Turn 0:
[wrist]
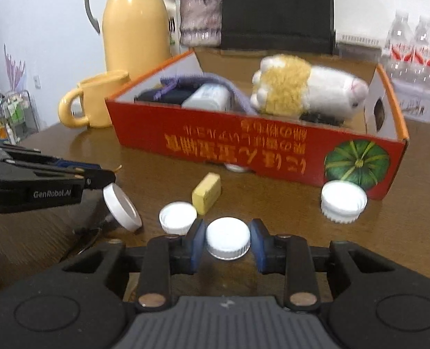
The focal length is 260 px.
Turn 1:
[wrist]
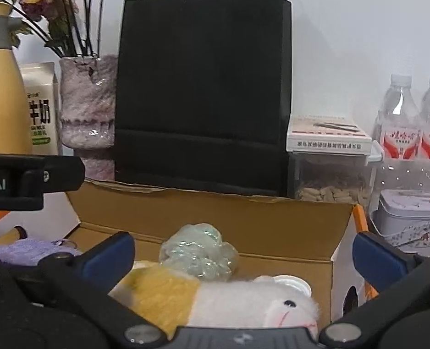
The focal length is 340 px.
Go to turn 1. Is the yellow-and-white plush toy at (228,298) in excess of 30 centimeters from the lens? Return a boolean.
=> False
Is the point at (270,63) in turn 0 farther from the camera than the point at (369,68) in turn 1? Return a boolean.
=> False
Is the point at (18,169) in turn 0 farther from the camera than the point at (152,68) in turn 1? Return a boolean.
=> False
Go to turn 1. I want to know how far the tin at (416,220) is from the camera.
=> 37.1 centimeters
